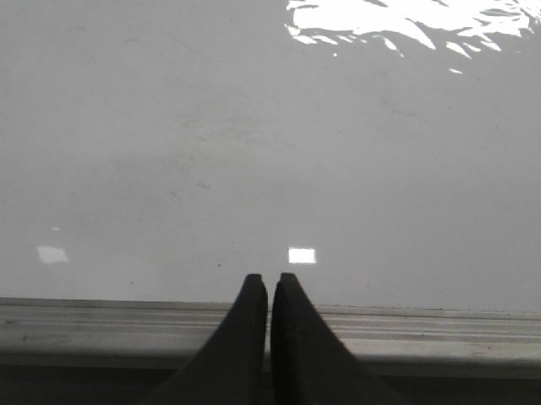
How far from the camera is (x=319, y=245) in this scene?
175 millimetres

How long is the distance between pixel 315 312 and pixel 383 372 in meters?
0.093

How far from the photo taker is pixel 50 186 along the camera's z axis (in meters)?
0.176

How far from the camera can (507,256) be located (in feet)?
0.570

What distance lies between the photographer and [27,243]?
17.4cm

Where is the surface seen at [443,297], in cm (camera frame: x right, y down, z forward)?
(7.1, 4.6, 17.4)

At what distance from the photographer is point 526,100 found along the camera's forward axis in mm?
178

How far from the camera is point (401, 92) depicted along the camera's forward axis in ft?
0.586

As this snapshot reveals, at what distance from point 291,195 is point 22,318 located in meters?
0.120

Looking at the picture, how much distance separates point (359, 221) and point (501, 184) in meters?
0.061

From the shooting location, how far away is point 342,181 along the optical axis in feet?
0.578

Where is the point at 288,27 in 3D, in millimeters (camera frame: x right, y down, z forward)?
(8, -69, 181)

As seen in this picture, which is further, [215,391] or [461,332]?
[461,332]

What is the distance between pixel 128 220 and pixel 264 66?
87 millimetres

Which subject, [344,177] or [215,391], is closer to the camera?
[215,391]

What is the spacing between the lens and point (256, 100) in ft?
0.587

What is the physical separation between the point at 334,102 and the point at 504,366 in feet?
0.409

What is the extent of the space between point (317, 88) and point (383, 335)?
10.6cm

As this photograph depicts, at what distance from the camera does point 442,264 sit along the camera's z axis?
0.570 feet

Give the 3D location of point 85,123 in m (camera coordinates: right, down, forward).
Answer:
(-0.078, -0.026, 0.178)
